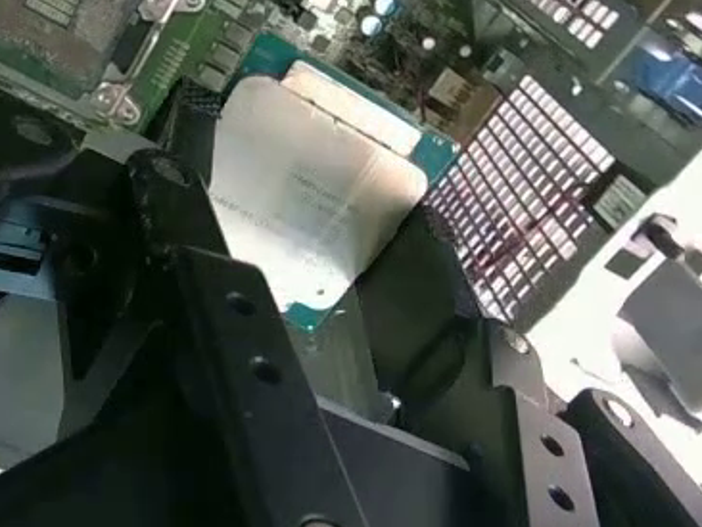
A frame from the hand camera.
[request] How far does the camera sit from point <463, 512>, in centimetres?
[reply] 9.0 cm
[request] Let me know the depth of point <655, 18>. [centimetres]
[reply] 21.0 cm
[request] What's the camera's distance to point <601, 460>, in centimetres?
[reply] 11.5 cm
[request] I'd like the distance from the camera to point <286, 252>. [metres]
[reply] 0.155 m
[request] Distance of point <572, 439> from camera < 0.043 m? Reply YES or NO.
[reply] NO
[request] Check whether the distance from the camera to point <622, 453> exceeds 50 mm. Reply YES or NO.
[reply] YES
